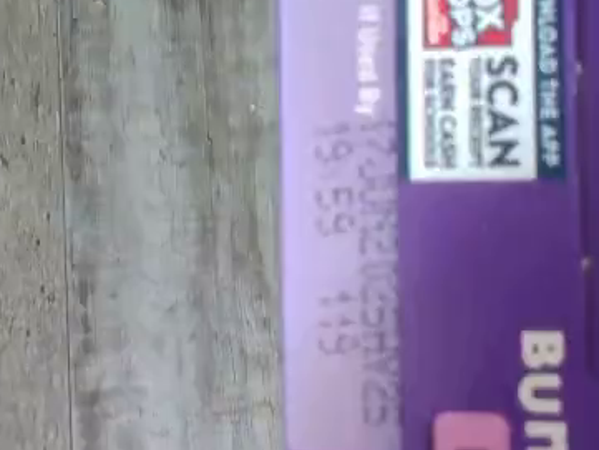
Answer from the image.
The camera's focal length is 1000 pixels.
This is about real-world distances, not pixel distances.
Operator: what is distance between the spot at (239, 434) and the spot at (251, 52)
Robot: 143 mm
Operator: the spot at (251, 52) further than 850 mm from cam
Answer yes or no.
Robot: no
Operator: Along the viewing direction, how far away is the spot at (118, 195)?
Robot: 371 mm
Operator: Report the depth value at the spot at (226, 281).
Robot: 373 mm
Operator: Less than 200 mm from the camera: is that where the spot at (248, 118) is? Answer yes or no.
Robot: no
